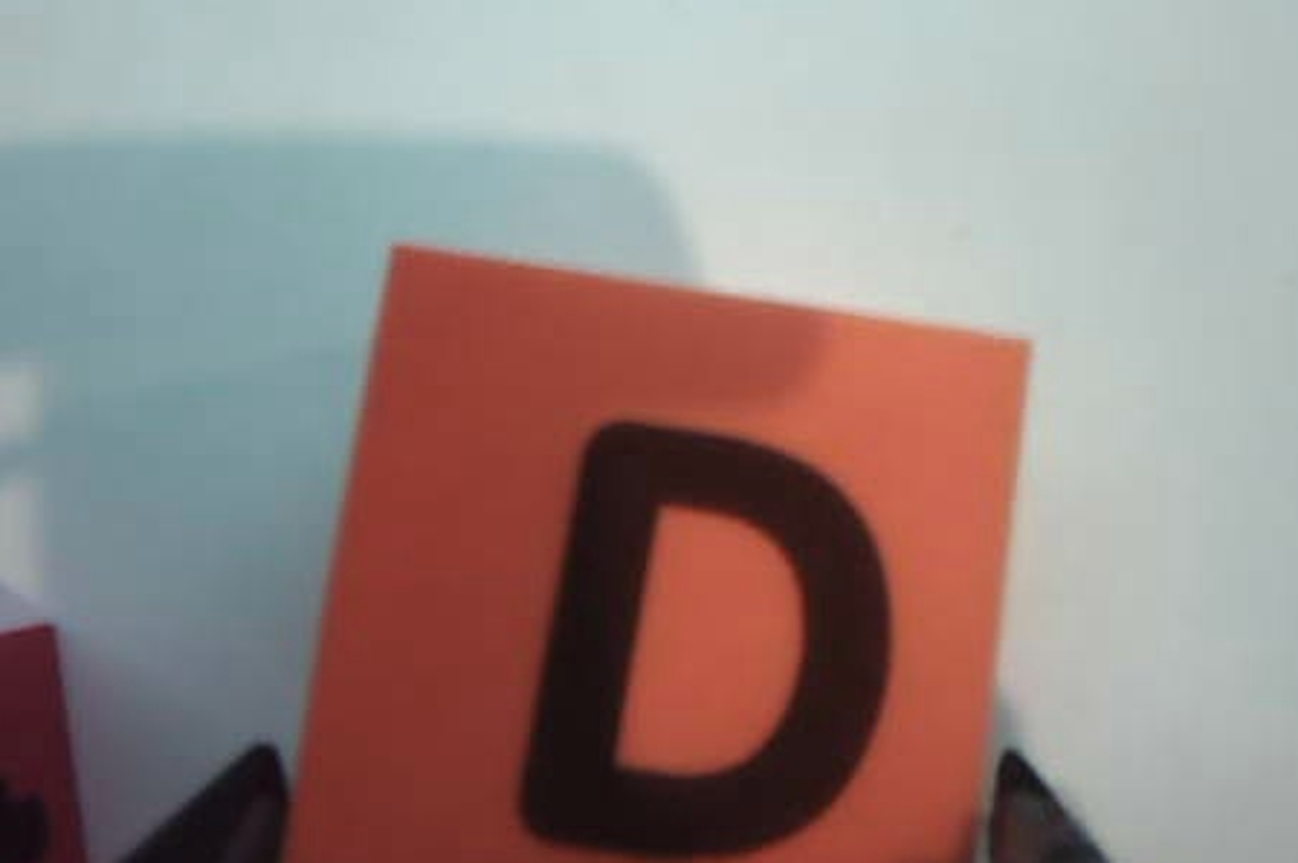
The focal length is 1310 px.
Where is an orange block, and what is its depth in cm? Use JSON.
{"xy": [659, 667], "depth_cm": 9.6}
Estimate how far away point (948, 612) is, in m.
0.10
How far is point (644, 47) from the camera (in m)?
0.15
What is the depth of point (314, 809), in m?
0.09
